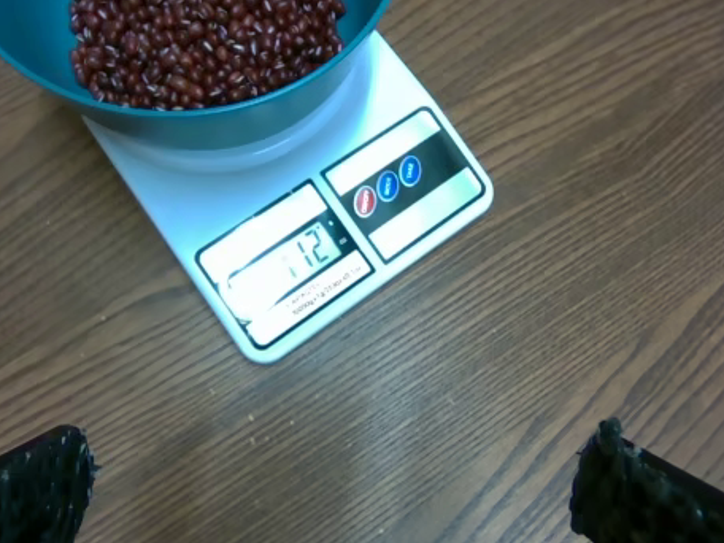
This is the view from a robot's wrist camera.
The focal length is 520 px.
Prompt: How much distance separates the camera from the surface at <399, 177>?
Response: 26.1 cm.

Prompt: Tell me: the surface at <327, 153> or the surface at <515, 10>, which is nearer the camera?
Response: The surface at <327, 153>.

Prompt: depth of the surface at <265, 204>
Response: 24.8 cm.

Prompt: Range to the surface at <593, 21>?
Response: 31.8 cm.

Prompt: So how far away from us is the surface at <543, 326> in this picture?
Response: 27.1 cm.

